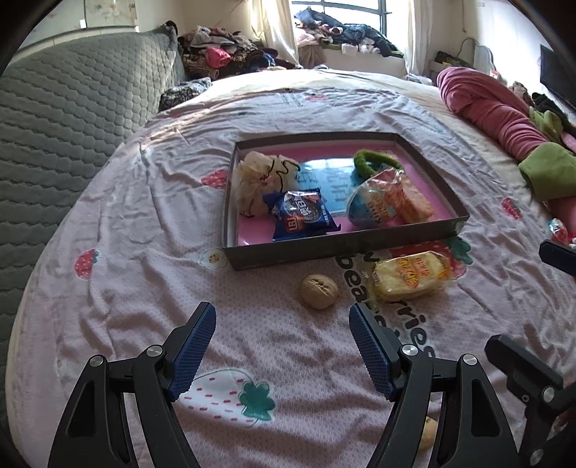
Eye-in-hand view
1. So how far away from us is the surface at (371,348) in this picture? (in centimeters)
8 centimeters
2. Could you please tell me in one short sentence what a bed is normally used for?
A bed is normally used for sleeping or resting.
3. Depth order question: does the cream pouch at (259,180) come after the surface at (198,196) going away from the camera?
no
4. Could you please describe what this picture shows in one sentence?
A dark-rimmed tray holding several packets sits on a bed with a patterned sheet, with another packet and small round brown objects lying nearby and black gripper parts visible at the edges.
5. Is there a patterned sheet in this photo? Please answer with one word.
Yes
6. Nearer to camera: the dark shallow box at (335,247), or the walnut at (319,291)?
the walnut
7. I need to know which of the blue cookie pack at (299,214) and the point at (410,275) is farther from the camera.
the blue cookie pack
